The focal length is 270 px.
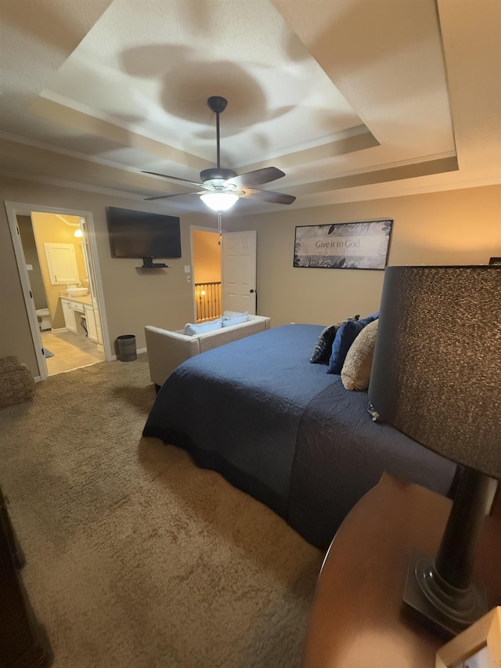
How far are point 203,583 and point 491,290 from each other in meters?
1.73

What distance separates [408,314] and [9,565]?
1.49 m

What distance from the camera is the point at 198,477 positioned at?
201cm

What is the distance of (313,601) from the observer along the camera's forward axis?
0.65 metres

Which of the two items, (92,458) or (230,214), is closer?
(92,458)

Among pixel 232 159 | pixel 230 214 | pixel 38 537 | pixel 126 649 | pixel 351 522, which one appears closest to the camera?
pixel 351 522

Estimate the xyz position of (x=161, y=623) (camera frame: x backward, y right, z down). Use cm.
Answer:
(-122, -40, 129)

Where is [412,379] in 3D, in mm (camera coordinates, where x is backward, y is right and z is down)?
(-508, 301, 85)

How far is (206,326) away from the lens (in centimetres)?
314

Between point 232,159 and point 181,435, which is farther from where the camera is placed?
point 232,159

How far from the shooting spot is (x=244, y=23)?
1.51 m

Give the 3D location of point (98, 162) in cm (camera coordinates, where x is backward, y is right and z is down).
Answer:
(-308, -172, -194)

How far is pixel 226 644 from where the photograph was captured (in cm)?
115

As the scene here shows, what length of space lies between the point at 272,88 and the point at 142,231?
2940 mm

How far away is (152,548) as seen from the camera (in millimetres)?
1528

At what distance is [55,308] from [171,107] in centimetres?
511

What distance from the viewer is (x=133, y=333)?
4570 millimetres

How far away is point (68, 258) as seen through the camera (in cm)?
596

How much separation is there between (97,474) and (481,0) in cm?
325

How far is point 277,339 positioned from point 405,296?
2342 millimetres

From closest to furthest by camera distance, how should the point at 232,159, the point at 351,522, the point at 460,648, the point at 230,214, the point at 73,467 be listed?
the point at 460,648 < the point at 351,522 < the point at 73,467 < the point at 232,159 < the point at 230,214

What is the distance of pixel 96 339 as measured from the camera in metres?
4.95
